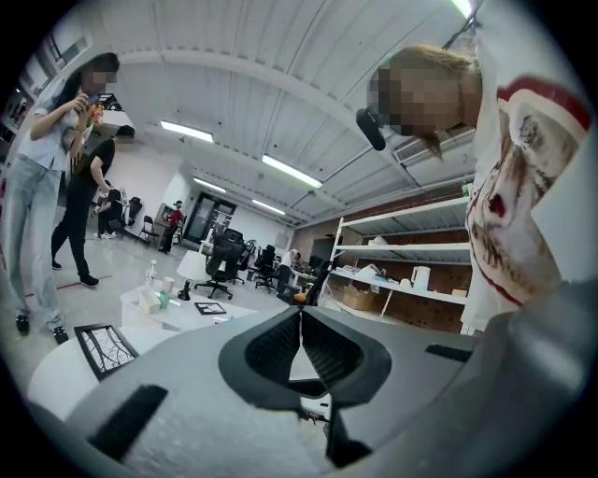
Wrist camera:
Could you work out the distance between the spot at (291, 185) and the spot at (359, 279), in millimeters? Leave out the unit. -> 3007
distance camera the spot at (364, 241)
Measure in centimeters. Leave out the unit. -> 272.7
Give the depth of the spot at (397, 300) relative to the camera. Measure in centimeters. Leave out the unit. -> 173.6
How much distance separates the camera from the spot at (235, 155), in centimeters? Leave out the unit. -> 296.5
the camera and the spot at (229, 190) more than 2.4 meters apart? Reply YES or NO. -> YES
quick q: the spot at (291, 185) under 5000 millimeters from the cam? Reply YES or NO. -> YES
